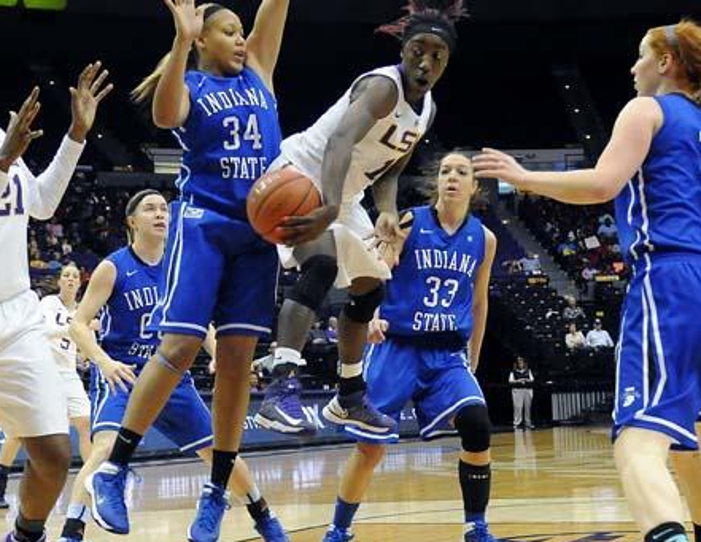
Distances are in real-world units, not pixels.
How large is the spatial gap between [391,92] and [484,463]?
226 cm

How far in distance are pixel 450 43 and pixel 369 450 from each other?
2188 millimetres

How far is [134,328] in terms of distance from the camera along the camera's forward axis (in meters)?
7.38

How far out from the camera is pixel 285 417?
17.8 feet

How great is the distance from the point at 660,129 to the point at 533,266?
81.5 ft

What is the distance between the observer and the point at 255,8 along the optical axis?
1048 inches

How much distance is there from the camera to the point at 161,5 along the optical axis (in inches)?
1021

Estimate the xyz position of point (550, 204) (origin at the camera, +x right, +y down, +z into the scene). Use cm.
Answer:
(489, -163, 3219)

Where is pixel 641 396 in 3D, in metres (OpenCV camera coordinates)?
(0.93, 0.40, 4.21)

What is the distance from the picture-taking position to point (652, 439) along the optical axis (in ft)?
13.8

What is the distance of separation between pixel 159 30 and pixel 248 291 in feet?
73.1

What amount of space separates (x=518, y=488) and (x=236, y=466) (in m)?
4.46

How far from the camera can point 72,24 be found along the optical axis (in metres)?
26.4

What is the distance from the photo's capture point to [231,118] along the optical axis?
18.3 ft

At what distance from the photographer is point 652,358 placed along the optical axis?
423 cm

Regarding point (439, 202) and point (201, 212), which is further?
point (439, 202)

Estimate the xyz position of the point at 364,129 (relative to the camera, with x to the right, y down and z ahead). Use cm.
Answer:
(6, -58, 531)

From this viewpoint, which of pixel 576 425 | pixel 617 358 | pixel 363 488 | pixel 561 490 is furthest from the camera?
pixel 576 425

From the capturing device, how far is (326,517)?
29.1 ft

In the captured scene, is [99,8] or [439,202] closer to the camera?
[439,202]

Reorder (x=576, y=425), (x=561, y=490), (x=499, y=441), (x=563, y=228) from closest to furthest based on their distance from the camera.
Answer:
(x=561, y=490) < (x=499, y=441) < (x=576, y=425) < (x=563, y=228)

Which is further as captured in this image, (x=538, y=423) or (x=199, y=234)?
(x=538, y=423)

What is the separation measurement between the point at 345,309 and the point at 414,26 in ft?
4.58
